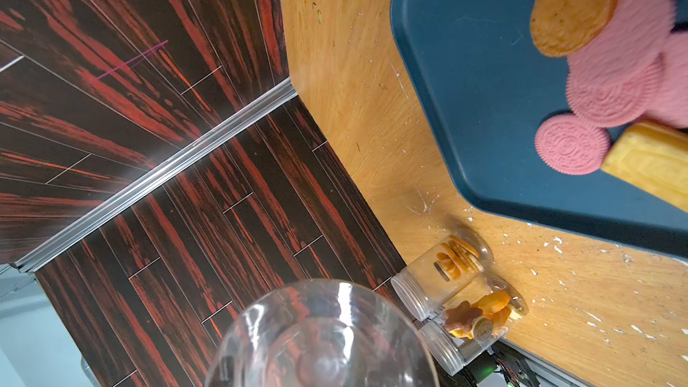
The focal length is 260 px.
In standard image coordinates, where y grows downward, which of the tan round or the upended jar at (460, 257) has the larger y value? Format: JSON
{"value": "the upended jar"}
If the camera were focused on the tan round, would switching to the upended jar mean focusing farther away? Format: JSON
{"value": "yes"}
If horizontal pixel positions are counted from the image's right edge, is the upended jar's value smaller or larger than the gripper's? Format: JSON
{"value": "smaller"}
Pulled directly away from the camera, would the upended jar lead the way ahead of the tan round? Format: JSON
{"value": "yes"}
